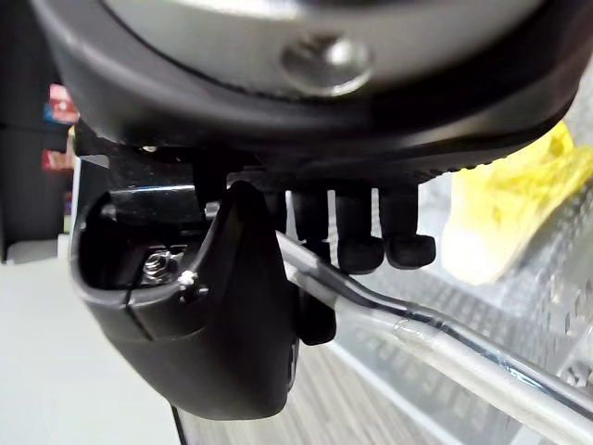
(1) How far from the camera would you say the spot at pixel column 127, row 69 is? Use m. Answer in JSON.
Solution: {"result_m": 0.043}
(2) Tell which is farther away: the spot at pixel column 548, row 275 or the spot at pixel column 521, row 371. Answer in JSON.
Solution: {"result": "spot at pixel column 548, row 275"}
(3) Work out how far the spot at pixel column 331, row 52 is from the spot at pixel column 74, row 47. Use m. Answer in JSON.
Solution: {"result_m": 0.039}
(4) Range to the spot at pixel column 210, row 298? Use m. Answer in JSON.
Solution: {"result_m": 0.052}
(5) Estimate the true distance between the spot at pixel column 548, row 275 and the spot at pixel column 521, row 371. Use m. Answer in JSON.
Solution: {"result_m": 0.231}
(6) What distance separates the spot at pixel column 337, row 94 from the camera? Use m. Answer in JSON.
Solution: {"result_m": 0.049}
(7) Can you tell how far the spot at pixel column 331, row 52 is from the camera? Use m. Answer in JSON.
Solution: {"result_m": 0.044}
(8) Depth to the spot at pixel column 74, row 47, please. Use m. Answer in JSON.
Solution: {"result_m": 0.042}
